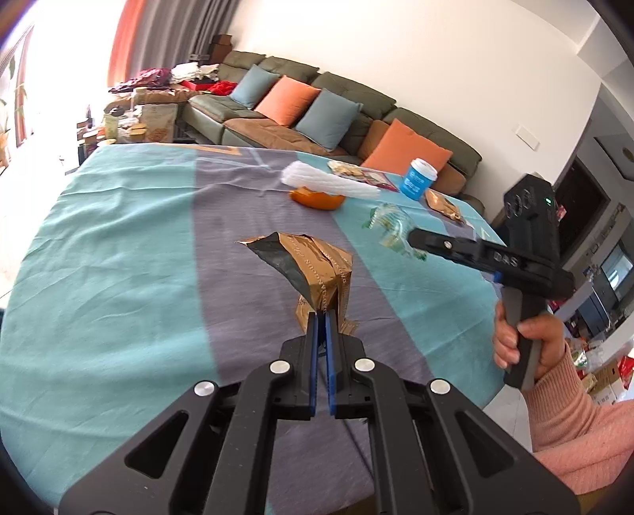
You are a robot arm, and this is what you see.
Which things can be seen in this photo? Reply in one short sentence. There is a cloth-covered table with wrappers, a white plastic item, a curved orange item and a blue cup, plus a sofa with cushions and a hand holding a black gripper.
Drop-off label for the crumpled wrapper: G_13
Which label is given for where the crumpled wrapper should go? The crumpled wrapper should go to G_13.
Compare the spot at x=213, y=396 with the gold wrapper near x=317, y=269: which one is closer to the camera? the spot at x=213, y=396
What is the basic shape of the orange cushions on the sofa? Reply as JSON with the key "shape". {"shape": "square"}
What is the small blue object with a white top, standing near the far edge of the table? a cup with a lid
